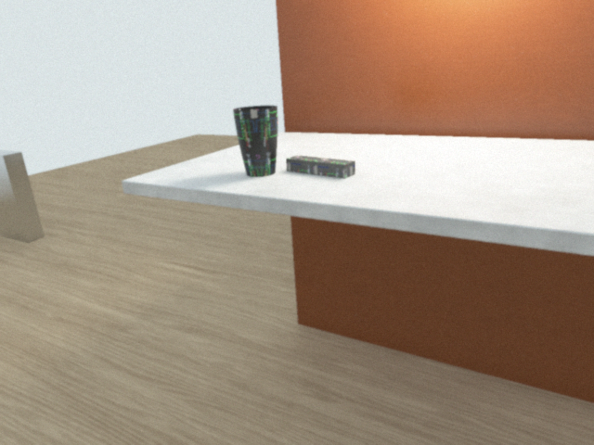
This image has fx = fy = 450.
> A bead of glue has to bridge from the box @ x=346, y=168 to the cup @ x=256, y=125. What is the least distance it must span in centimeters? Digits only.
1.9
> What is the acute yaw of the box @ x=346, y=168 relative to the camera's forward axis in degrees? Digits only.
50
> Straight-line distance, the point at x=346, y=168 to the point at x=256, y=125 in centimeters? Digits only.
19.5
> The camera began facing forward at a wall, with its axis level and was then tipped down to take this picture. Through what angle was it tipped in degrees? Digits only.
20
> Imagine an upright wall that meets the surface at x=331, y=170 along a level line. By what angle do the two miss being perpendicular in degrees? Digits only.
90
